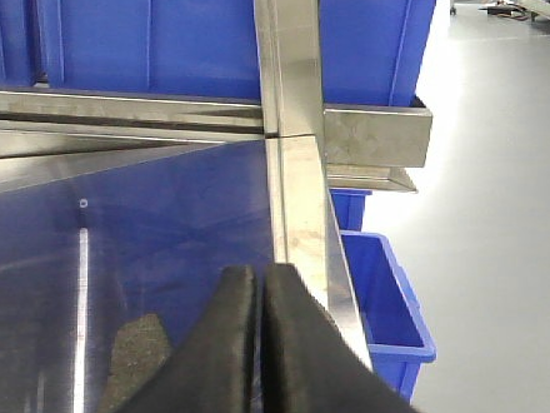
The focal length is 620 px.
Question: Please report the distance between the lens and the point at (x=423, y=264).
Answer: 192.6 centimeters.

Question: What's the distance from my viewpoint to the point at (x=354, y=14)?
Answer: 71.0 centimeters.

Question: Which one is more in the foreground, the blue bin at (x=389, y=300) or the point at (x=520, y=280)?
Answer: The blue bin at (x=389, y=300).

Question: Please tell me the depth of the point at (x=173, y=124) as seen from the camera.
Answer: 70.2 centimeters.

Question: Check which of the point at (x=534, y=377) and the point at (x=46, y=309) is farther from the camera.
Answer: The point at (x=534, y=377).

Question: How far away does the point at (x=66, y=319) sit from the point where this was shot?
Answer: 39.8 centimeters.

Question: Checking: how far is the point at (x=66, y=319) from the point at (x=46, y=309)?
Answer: 2.0 centimeters.

